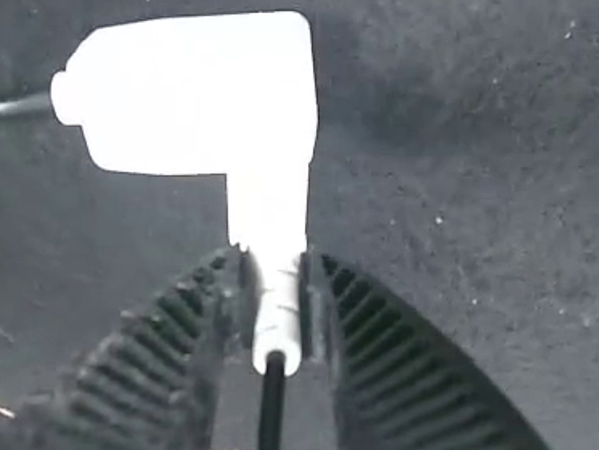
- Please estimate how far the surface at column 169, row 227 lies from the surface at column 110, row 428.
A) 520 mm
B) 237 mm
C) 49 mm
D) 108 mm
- D
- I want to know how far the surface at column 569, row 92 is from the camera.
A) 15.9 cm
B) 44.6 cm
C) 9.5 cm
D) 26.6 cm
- A
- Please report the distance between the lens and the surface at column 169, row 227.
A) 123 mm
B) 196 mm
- B
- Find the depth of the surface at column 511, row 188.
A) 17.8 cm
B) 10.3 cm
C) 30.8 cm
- A
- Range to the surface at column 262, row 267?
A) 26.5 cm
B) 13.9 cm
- B
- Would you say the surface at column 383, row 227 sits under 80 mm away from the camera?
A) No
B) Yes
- A
